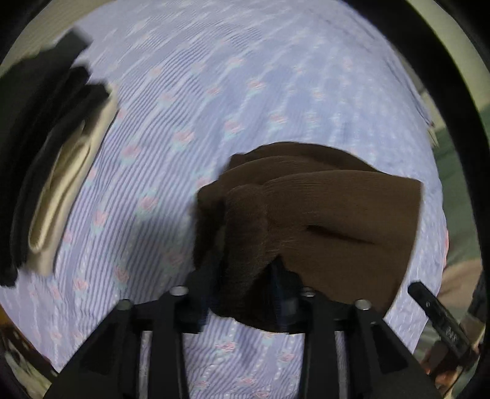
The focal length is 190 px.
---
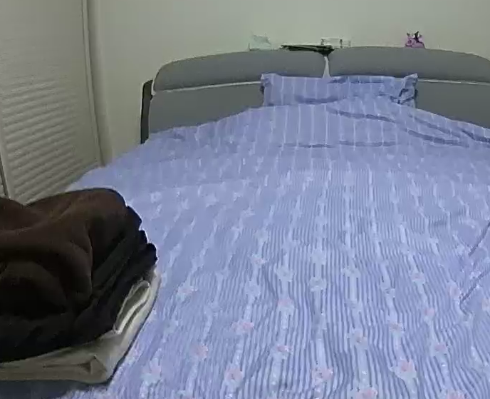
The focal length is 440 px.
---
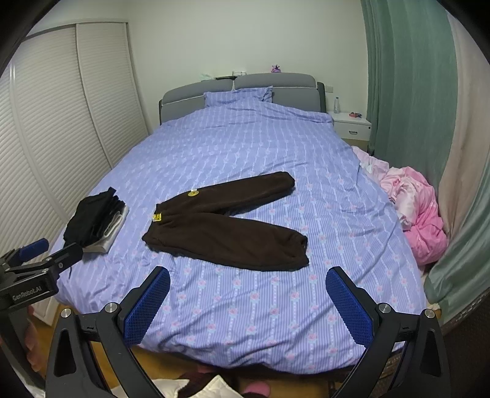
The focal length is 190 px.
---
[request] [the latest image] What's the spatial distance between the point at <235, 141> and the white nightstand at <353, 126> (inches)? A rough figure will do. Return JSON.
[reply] {"value_in": 59}
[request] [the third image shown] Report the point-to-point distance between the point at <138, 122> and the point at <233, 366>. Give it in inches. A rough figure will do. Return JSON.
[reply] {"value_in": 115}
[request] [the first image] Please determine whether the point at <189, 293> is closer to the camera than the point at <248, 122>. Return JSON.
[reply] {"value": true}
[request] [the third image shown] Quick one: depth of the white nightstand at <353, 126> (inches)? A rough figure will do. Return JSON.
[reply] {"value_in": 69}
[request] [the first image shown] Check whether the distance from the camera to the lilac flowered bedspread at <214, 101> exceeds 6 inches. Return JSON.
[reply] {"value": true}
